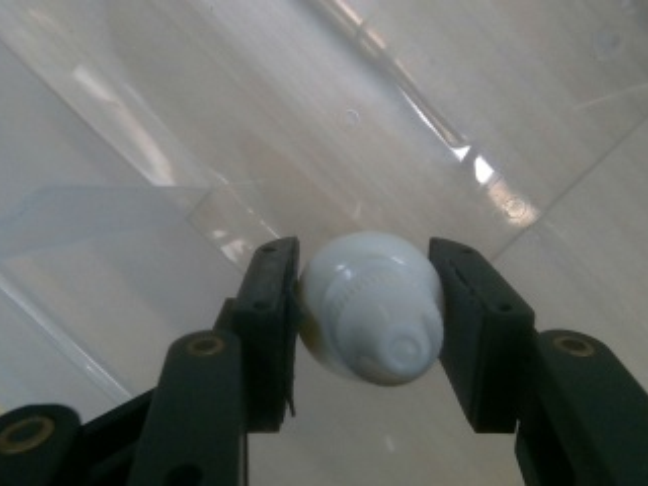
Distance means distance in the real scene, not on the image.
Length of the straight line joining the spot at pixel x=468, y=466 and the spot at pixel x=430, y=175? Round it. Say it as you would aloud.

five inches

what depth is the spot at pixel x=73, y=268 at
Round it. Say it as you would aloud.

seven inches

For this photo, is the spot at pixel x=108, y=53 or the spot at pixel x=189, y=385 closer to the camera?

the spot at pixel x=189, y=385

Tell me the distance from the viewpoint to the spot at pixel x=430, y=175. Round it. Say it as you would aloud.

six inches

If you stretched a string from the spot at pixel x=160, y=316 straight to the spot at pixel x=189, y=385, how long would it be? Round it. Say it as you would aloud.

five inches

